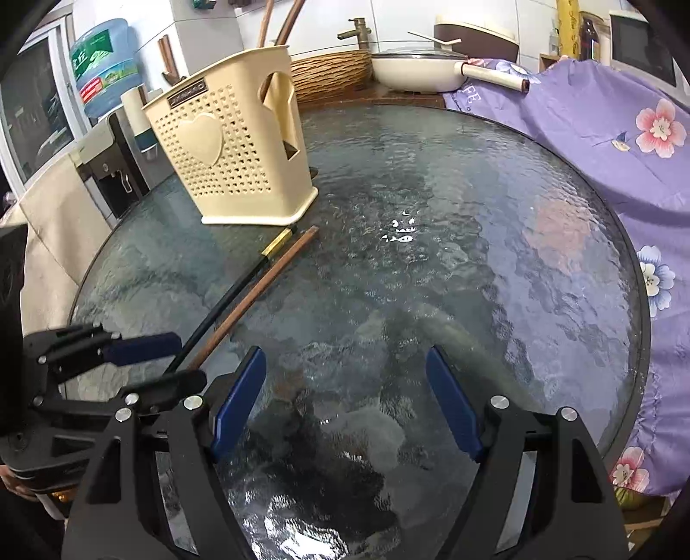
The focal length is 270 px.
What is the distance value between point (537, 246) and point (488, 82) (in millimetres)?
582

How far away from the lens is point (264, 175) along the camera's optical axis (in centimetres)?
20.4

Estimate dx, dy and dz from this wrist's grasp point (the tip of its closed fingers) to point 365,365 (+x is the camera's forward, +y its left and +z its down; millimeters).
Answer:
(14, -10, 12)

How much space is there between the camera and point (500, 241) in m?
0.19

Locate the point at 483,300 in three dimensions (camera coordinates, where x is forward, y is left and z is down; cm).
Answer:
(15.6, -9.0, 1.4)

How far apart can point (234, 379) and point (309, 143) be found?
0.40m

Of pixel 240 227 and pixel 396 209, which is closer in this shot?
pixel 396 209

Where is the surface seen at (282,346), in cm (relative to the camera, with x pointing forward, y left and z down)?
(15.9, 3.9, 4.3)

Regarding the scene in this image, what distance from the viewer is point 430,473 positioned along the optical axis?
0.322 ft

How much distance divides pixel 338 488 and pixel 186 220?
1.108ft

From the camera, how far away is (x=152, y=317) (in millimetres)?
195

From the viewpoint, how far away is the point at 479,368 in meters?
0.13

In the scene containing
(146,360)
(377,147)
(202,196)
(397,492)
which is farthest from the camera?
(377,147)

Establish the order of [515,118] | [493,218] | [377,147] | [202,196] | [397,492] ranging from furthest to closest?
[515,118], [377,147], [202,196], [493,218], [397,492]

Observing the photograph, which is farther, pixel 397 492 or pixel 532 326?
pixel 532 326

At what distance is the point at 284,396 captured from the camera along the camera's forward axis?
0.451 ft

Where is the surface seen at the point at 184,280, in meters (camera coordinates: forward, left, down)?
(0.218, 0.151, 0.002)

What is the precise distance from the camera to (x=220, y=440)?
0.197ft

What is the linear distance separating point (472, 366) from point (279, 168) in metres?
0.20

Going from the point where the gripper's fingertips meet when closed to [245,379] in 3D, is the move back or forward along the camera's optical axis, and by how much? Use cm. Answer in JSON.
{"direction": "back", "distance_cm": 4.0}

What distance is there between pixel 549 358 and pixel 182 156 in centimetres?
33.7

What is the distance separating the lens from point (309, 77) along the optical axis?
23.14 inches

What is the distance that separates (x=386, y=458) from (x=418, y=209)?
0.20m

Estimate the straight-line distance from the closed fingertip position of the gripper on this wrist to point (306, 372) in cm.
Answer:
3.3

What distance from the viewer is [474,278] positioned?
6.64 inches

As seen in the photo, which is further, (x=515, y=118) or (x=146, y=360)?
(x=515, y=118)

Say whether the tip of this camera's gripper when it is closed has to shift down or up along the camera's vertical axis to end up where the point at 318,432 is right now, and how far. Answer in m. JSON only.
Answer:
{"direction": "down", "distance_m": 0.044}
